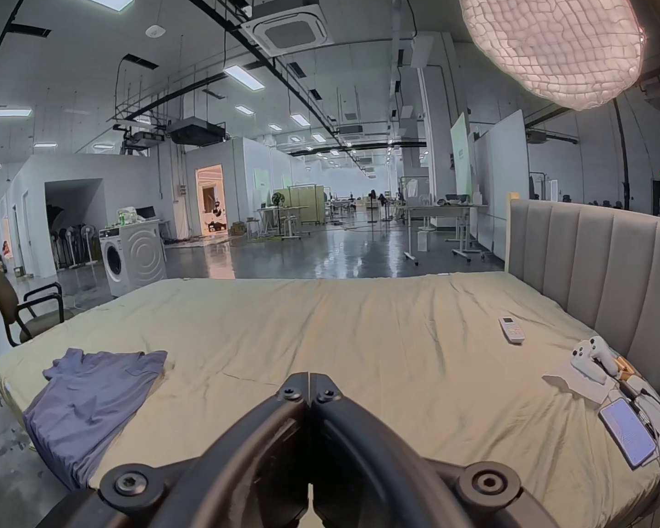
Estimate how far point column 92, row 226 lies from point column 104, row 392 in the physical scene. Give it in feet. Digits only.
26
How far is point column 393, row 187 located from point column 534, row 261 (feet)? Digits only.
23
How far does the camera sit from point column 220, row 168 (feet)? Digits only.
23
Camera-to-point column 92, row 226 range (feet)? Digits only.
17
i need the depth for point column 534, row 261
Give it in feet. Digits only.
3
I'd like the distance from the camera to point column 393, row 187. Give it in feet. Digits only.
24
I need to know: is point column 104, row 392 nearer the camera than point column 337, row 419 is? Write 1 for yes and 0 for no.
0
